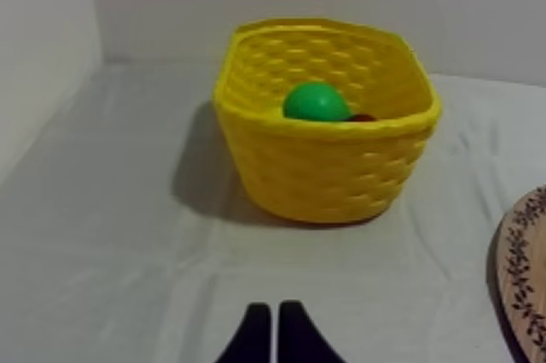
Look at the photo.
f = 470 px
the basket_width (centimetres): 15.9
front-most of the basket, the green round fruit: basket
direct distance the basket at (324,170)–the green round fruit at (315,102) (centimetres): 12.1
